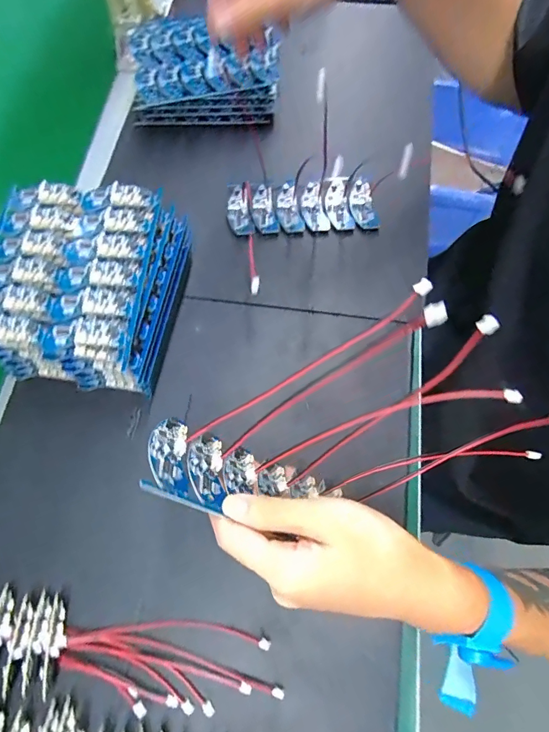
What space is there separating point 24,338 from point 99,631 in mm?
230

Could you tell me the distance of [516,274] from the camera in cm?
31.7

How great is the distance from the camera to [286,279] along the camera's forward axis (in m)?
0.454

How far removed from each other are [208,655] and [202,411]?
7.66 inches

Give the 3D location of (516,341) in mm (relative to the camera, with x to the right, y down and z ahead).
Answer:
(181, -18, 313)

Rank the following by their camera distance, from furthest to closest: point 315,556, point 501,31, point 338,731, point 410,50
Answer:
point 410,50 → point 501,31 → point 338,731 → point 315,556

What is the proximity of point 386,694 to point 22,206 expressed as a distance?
488mm

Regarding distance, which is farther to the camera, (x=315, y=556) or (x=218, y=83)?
(x=218, y=83)

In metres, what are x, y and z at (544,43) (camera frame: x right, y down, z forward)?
(0.182, -0.216, 0.291)

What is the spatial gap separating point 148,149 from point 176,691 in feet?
1.770

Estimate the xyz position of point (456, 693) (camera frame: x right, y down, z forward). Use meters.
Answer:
(0.101, 0.182, 0.224)

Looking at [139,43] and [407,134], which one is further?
[407,134]

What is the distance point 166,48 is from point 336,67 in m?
0.245

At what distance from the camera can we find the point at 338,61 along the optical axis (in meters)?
0.601

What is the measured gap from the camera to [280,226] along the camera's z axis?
442 millimetres

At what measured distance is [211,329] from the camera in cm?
40.7

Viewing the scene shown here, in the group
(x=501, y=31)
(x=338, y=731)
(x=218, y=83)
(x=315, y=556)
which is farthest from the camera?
(x=218, y=83)

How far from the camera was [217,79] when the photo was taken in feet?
1.538

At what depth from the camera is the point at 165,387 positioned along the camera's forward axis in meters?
0.386

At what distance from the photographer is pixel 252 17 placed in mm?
302

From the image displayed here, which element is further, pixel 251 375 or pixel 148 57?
pixel 148 57

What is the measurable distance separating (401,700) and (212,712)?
136 mm

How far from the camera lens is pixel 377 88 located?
633mm
